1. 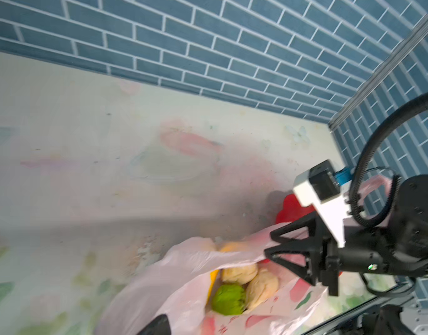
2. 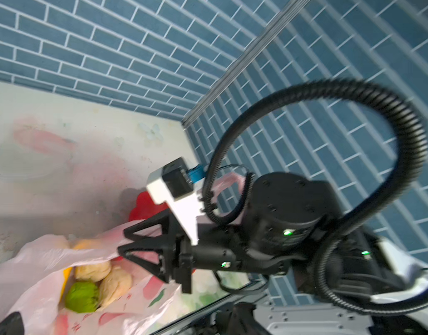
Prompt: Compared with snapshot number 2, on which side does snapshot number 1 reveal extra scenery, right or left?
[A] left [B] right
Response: A

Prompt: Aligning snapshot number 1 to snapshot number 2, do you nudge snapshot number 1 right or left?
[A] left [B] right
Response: A

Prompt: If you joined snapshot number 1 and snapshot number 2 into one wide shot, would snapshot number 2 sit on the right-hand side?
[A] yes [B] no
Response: A

